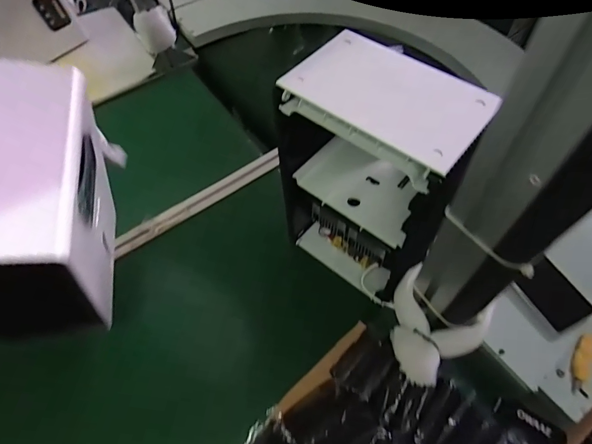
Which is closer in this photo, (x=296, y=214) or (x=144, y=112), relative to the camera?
(x=296, y=214)

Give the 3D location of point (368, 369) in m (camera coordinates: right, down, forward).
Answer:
(0.096, 0.195, 0.489)

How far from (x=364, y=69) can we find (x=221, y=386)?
552 mm

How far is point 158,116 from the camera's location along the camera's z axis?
3.253ft

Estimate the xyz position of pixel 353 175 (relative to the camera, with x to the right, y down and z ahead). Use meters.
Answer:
(0.083, -0.067, 0.529)

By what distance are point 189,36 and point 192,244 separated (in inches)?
25.02

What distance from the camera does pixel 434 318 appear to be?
0.363 m

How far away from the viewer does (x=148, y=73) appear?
95.7 centimetres

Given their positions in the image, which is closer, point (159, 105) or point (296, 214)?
point (296, 214)

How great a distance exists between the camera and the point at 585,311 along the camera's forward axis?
1.707 ft

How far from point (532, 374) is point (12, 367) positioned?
91.8 centimetres

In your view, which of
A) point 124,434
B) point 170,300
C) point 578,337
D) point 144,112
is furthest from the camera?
point 144,112

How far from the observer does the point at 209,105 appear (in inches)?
40.20

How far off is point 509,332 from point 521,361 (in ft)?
0.135

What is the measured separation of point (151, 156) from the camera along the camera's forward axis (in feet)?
3.285

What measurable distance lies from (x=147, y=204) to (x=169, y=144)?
0.172m

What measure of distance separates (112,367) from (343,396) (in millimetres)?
393

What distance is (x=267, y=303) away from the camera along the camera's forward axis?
26.89 inches

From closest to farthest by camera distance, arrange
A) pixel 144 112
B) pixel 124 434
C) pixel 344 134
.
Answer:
pixel 344 134
pixel 124 434
pixel 144 112

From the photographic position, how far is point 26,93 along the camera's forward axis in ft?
1.274

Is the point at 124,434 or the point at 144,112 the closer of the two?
the point at 124,434

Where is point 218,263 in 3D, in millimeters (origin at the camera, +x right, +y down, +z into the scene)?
(-146, 78, 706)

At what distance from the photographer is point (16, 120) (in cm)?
38.7
